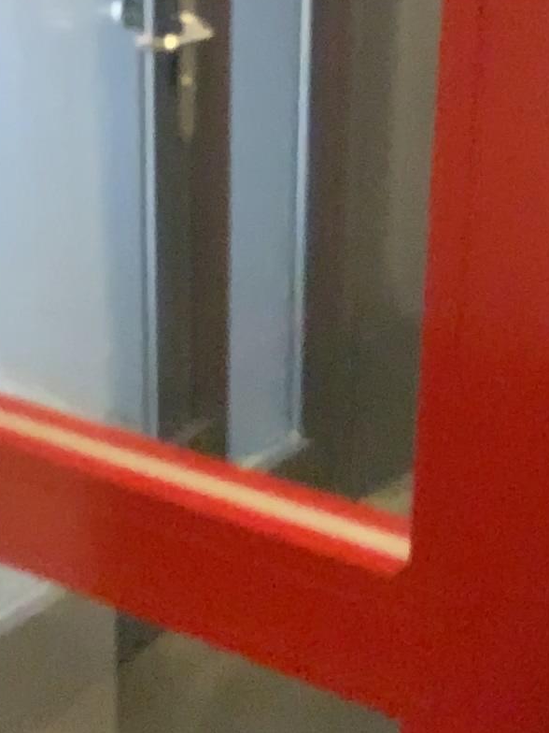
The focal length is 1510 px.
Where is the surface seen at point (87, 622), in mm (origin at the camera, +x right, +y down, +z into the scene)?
(-245, 333, 2003)

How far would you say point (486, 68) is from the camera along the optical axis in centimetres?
69

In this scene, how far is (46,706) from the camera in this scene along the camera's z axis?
1.90 metres

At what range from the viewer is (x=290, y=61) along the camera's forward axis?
9.23ft

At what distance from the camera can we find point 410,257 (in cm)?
288

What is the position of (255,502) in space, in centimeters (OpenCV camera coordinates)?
(-1, 8, 91)

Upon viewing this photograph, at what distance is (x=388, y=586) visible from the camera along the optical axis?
84 cm

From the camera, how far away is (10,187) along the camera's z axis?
1587 millimetres

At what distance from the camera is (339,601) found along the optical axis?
87 centimetres

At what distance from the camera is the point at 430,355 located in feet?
2.52

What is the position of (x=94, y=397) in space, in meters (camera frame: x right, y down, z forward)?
(-0.22, 0.04, 1.88)

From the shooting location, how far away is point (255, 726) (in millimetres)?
2467
